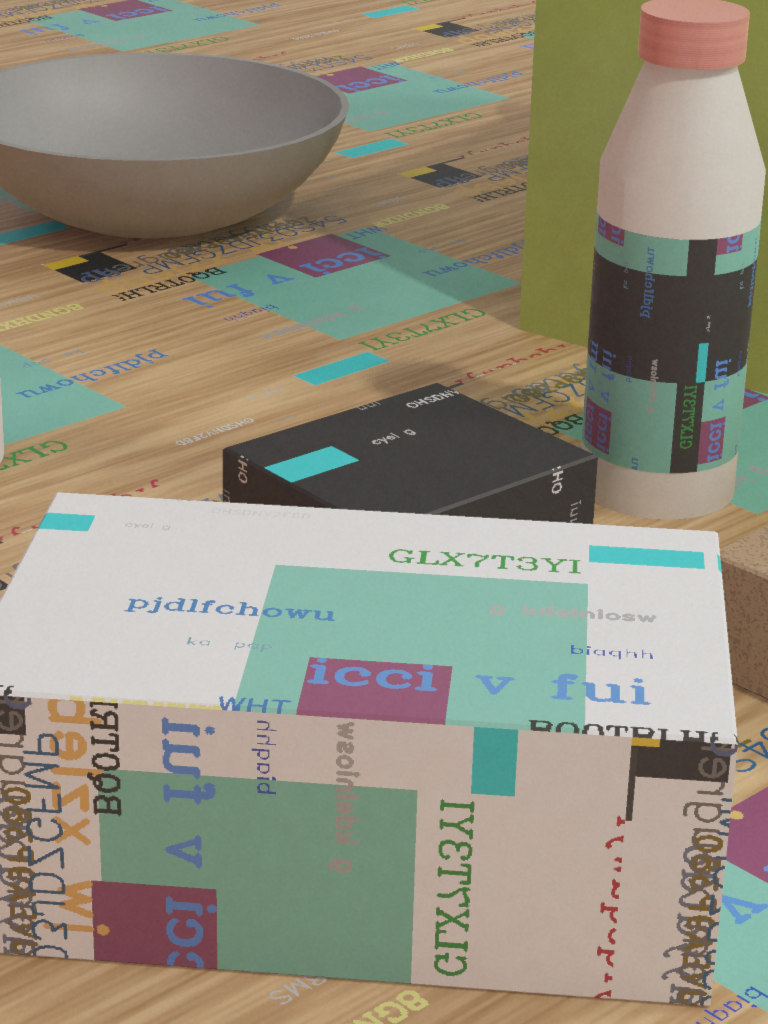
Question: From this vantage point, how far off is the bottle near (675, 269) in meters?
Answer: 0.638m

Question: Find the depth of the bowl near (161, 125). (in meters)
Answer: 0.971m

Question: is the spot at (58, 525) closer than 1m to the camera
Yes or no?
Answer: yes

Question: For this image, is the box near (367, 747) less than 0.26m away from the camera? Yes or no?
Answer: no

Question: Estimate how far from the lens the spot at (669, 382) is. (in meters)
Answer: 0.653m

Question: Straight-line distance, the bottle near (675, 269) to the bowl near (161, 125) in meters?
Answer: 0.389m

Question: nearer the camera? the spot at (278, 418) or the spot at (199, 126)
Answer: the spot at (278, 418)

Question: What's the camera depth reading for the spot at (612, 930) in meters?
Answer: 0.458m

